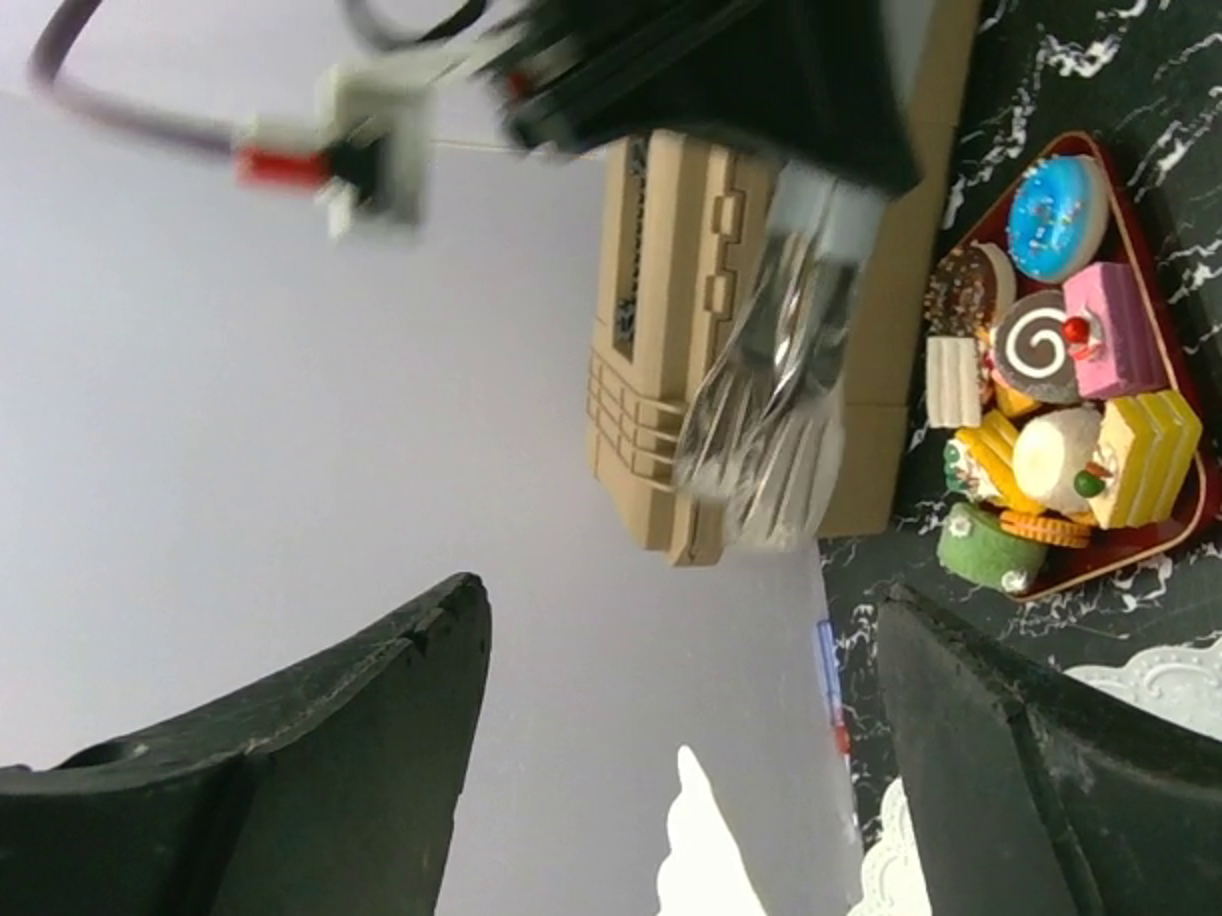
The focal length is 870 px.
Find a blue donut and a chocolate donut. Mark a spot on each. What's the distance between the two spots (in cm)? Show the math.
Blue donut: at (1055, 231), depth ≈ 46.8 cm
Chocolate donut: at (1031, 349), depth ≈ 47.3 cm
Gap across the image ≈ 6.5 cm
Depth gap = 47.3 − 46.8 = 0.5 cm
Straight-line distance = √(gap across the image² + depth gap²) = √(6.5² + 0.5²) = 6.5 cm
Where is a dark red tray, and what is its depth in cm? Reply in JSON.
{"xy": [1119, 549], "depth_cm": 46.2}
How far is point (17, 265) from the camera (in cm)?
74.4
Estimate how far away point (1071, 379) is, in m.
0.455
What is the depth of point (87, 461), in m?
0.712
